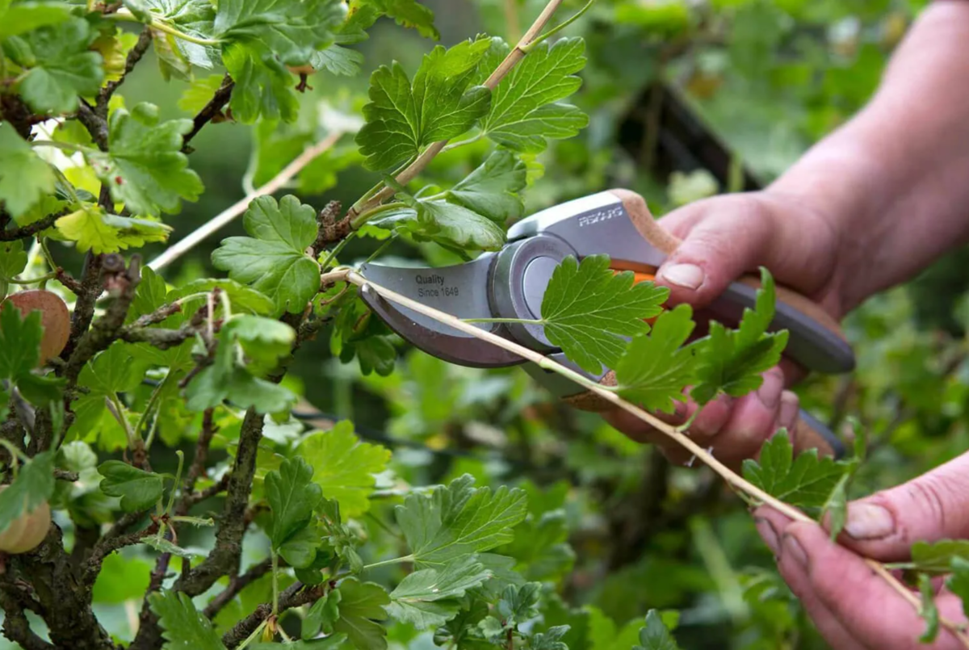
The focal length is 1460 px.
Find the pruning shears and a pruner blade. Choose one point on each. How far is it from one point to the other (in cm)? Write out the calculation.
Pruning shears: pixel (531, 279), depth ≈ 57.7 cm
Pruner blade: pixel (446, 299), depth ≈ 56.1 cm
Gap across the image ≈ 3.4 cm
Depth gap = 57.7 - 56.1 = 1.6 cm
Total distance = sqrt(gap across the image^2 + depth gap^2) = sqrt(3.4^2 + 1.6^2) = 3.8 cm
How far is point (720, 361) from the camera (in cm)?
48.7
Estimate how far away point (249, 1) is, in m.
0.468
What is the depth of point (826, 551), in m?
0.502
